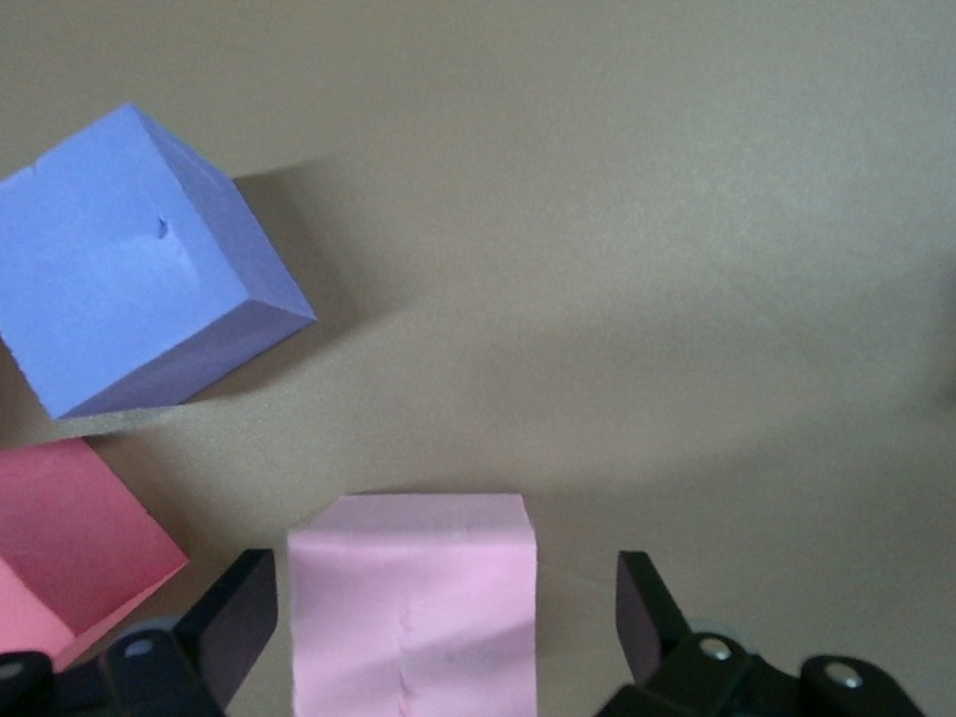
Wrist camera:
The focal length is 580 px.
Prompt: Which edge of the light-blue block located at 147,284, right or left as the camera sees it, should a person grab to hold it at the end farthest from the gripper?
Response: Left

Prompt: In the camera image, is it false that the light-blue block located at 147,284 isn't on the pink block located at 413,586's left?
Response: Yes

